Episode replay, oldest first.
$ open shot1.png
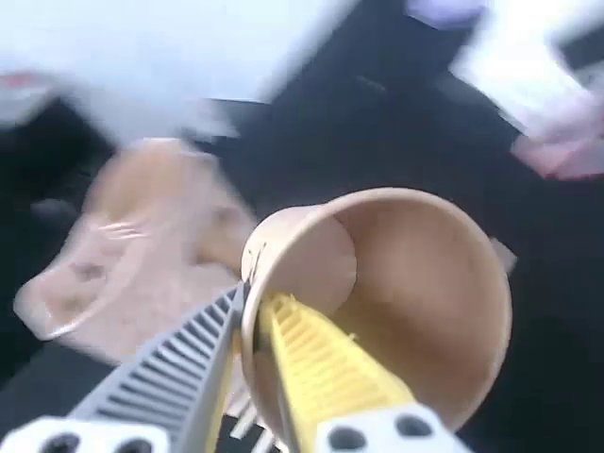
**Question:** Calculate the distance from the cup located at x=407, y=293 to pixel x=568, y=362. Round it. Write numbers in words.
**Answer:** eighteen centimetres

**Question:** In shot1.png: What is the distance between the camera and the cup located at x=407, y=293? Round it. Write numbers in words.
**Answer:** seventeen centimetres

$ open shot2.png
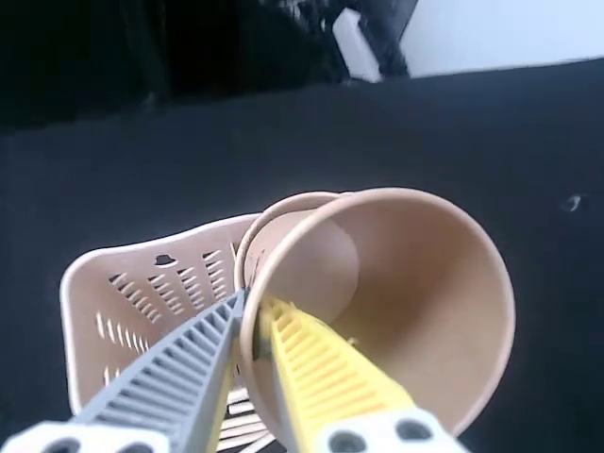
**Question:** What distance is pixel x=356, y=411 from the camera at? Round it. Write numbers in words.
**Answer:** eight centimetres

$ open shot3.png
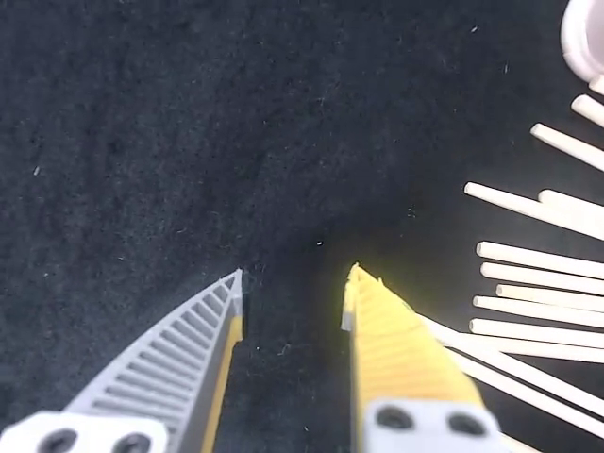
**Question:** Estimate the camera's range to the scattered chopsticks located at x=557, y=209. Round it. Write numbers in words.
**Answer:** fifteen centimetres

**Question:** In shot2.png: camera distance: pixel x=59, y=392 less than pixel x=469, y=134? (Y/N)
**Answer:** Y

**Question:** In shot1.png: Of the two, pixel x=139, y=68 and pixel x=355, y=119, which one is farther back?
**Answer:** pixel x=139, y=68

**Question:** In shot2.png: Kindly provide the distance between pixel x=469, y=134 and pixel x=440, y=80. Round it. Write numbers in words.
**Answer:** seven centimetres

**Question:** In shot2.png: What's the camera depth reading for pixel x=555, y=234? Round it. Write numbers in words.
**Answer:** thirty-nine centimetres

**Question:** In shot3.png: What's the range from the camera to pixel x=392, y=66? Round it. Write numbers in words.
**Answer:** fifteen centimetres

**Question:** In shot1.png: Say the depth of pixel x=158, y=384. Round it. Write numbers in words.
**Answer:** nine centimetres

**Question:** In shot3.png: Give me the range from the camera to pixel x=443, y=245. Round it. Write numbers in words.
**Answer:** sixteen centimetres

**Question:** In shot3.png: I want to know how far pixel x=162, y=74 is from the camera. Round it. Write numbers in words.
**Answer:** fifteen centimetres

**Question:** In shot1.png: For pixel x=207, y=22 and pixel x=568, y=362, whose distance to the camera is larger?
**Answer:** pixel x=207, y=22

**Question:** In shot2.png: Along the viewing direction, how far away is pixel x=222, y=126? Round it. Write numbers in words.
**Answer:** forty-one centimetres

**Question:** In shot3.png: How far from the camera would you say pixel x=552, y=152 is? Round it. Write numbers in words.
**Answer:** fifteen centimetres

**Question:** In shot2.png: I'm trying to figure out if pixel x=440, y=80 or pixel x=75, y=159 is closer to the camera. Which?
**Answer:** pixel x=75, y=159

